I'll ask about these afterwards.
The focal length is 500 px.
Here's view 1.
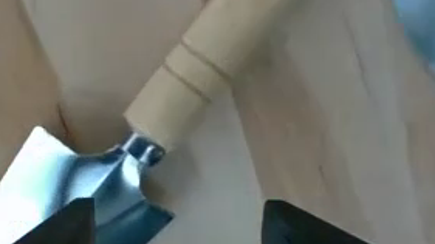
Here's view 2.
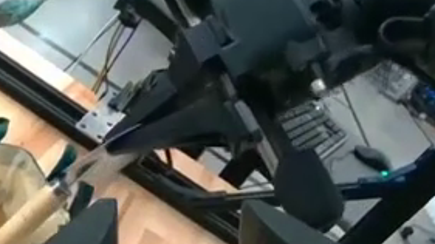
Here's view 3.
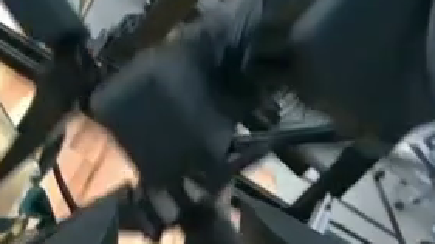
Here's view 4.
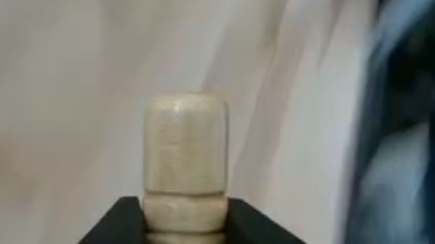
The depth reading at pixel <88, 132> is ten inches.
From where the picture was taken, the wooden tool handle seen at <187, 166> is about four inches away.
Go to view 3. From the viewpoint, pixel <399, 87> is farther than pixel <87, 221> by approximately four inches.
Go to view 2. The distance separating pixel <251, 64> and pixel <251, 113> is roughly two inches.
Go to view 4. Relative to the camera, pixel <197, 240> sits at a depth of four inches.
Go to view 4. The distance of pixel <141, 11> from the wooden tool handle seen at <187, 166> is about nine inches.
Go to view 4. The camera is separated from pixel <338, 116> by sixteen inches.
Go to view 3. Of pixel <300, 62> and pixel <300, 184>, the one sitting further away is pixel <300, 184>.
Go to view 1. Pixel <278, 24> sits five inches from the camera.
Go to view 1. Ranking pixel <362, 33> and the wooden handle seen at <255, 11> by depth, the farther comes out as pixel <362, 33>.
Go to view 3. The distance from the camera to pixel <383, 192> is one hundred fifty inches.
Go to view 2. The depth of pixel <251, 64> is ten inches.
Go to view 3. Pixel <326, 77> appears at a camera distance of seven inches.
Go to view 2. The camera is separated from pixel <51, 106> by thirty inches.
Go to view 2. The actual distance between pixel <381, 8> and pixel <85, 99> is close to twenty-six inches.
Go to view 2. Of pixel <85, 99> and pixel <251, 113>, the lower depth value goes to pixel <251, 113>.
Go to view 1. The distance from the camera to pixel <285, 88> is six inches.
